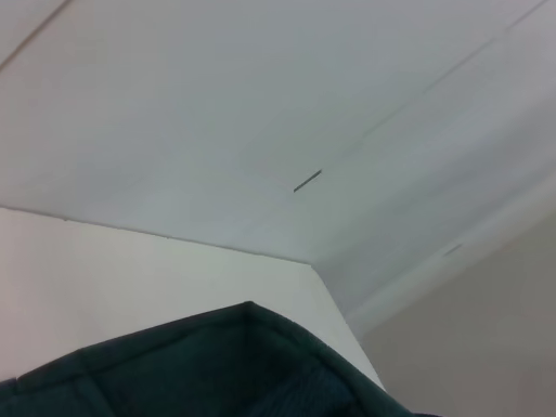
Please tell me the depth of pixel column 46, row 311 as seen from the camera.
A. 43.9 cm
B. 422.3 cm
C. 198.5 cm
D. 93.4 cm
A. 43.9 cm
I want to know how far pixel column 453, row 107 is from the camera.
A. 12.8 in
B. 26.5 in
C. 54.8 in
B. 26.5 in
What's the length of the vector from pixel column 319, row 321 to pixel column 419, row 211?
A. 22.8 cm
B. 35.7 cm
A. 22.8 cm
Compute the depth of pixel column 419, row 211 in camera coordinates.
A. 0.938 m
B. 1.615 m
A. 0.938 m
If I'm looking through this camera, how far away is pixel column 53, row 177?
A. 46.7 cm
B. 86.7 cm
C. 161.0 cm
A. 46.7 cm
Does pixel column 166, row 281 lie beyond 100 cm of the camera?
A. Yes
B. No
B. No
